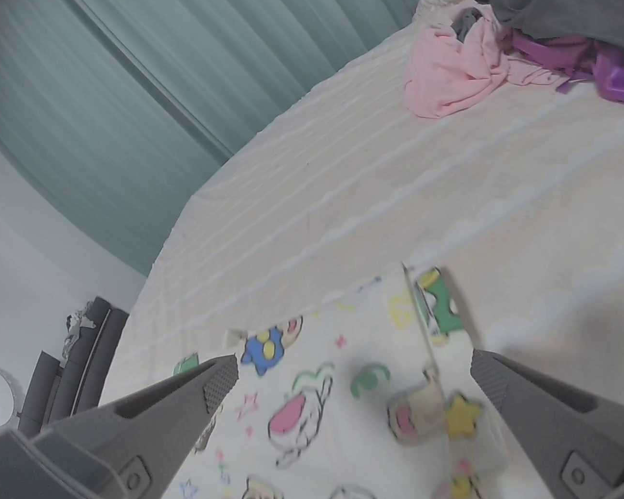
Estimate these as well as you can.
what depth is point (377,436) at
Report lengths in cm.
around 10.5 cm
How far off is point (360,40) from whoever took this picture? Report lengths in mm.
around 1022 mm
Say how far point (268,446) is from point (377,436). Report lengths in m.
around 0.073 m
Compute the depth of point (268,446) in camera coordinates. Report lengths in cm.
around 13.4 cm
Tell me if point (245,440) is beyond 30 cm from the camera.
no
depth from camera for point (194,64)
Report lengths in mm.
around 1100 mm
